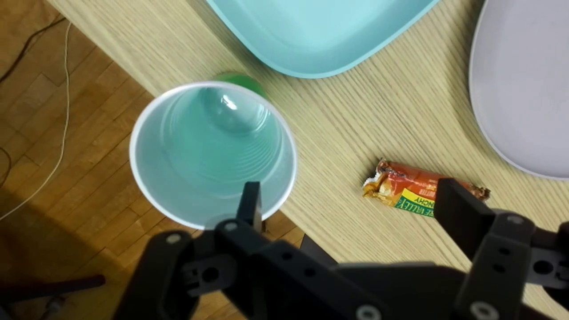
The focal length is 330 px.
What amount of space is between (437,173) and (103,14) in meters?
0.326

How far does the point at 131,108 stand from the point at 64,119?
221mm

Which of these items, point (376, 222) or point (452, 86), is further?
point (376, 222)

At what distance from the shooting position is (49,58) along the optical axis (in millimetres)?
967

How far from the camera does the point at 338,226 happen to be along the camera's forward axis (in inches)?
13.76

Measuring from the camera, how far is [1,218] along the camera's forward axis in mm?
1199

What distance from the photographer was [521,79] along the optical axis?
11.30 inches

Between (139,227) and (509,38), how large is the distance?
4.125ft

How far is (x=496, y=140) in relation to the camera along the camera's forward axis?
30.6cm

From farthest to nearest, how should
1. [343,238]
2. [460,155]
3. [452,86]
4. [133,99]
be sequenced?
[133,99], [343,238], [460,155], [452,86]

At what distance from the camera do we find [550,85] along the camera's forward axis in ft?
0.955

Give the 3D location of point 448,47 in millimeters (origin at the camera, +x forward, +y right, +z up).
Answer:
(277, 137, 96)

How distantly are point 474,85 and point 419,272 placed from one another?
244 mm

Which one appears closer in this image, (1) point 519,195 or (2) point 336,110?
(2) point 336,110

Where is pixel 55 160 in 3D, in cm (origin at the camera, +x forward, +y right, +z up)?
(110.4, -78.3, -0.1)

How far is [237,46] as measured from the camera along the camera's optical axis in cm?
27.0

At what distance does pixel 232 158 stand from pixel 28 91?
1068mm

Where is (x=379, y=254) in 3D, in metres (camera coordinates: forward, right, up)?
(0.368, 0.105, -0.107)

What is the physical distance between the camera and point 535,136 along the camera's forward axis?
31.0 cm

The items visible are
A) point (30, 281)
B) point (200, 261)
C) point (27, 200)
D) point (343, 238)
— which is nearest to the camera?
point (200, 261)

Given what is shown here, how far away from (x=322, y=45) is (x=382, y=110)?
3.18 inches

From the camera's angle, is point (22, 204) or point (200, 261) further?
point (22, 204)

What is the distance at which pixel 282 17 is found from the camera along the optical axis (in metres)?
0.261
